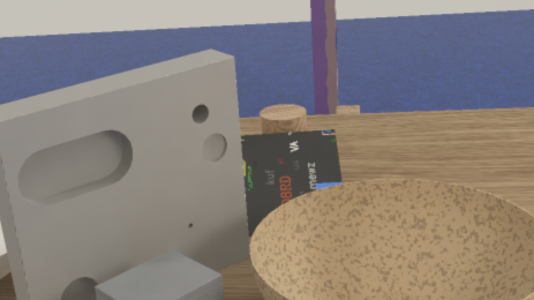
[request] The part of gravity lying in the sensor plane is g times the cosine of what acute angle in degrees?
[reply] 23
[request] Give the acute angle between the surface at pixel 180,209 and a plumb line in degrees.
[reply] 0
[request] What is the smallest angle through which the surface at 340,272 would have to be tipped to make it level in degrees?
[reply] 38
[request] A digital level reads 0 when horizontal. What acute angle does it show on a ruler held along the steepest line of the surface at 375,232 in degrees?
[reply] 52
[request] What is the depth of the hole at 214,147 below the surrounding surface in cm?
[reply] 0.4
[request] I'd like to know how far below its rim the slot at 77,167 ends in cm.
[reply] 1.6
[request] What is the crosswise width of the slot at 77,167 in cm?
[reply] 4.5
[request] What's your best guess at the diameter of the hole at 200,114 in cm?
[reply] 1.6
